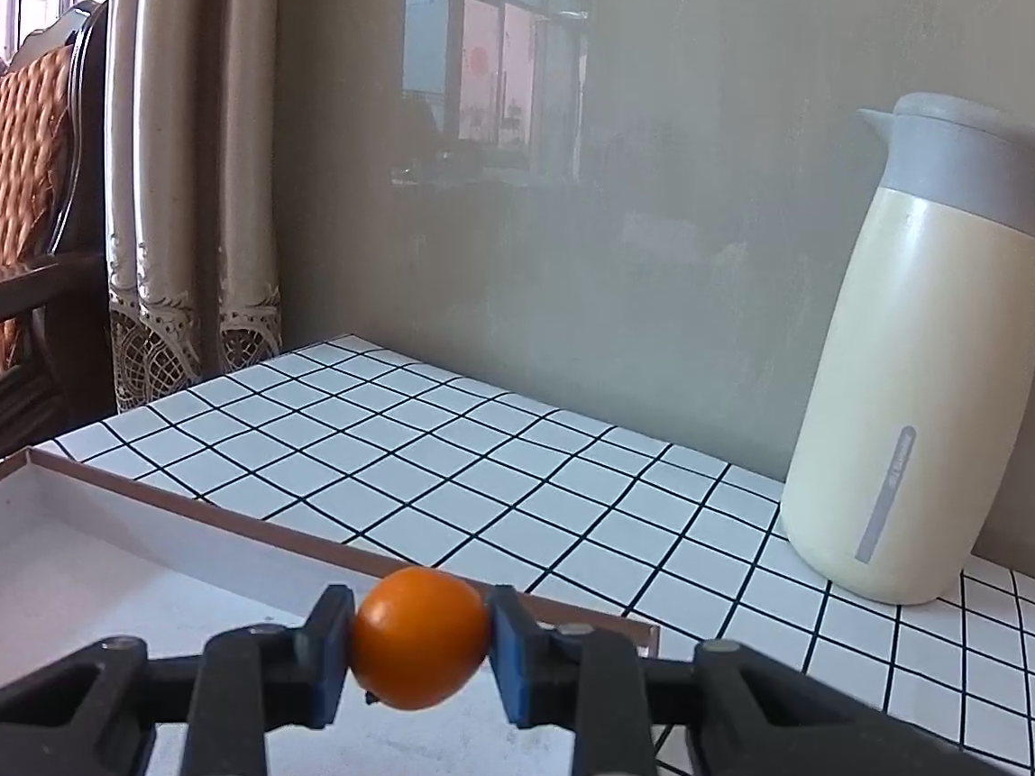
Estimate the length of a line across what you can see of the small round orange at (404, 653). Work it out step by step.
Real size ≈ 2.9 cm
Endpoints: (371, 694), (463, 581)
Size in pixels = √((463 - 371)² + (694 - 581)²) = 146 px
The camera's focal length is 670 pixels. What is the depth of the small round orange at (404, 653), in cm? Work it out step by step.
Distance = focal length × real size / size in pixels = 670 × 2.9 / 146 = 13.3 cm
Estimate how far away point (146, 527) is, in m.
0.316
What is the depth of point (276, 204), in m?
0.698
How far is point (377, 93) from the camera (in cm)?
57.4
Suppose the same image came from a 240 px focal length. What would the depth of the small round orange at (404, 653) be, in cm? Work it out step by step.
Distance = focal length × real size / size in pixels = 240 × 2.9 / 146 = 4.8 cm
